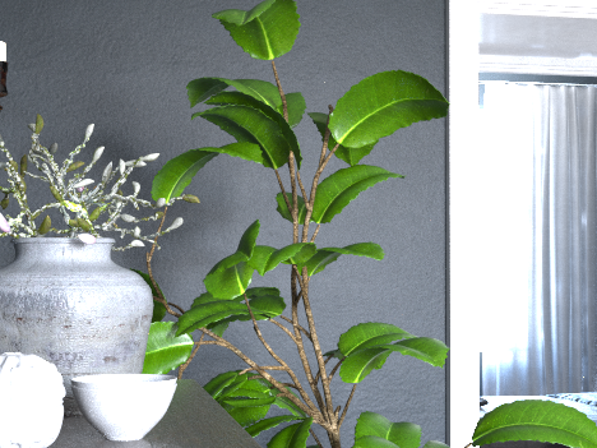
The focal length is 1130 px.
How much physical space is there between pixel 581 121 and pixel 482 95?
76 centimetres

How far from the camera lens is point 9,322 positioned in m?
1.45

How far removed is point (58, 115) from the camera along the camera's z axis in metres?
3.29

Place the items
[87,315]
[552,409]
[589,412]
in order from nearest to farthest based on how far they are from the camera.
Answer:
[87,315]
[552,409]
[589,412]

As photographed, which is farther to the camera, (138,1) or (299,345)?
(138,1)

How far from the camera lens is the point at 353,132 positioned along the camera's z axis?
2.27 metres

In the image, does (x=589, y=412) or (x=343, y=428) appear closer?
(x=343, y=428)

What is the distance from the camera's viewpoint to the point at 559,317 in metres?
8.35

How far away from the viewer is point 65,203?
1545 millimetres

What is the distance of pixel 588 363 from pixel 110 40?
5921mm

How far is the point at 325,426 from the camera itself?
2294 millimetres

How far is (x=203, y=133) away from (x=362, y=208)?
1.74ft

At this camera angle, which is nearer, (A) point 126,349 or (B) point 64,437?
(B) point 64,437

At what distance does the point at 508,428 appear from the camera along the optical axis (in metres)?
2.17

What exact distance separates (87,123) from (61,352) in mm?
1937

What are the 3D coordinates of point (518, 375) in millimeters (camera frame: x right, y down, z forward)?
(1616, 1115, 8238)

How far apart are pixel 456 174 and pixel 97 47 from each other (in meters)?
1.13

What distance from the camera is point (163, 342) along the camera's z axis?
224cm

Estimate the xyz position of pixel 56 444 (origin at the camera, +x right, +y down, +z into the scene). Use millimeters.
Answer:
(-261, 239, 1222)

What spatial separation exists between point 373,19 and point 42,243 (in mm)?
2150

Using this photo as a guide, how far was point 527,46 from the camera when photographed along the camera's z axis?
432 cm

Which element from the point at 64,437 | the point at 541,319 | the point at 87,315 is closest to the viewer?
the point at 64,437

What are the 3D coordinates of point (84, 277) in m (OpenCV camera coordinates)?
(-0.28, 0.07, 1.47)
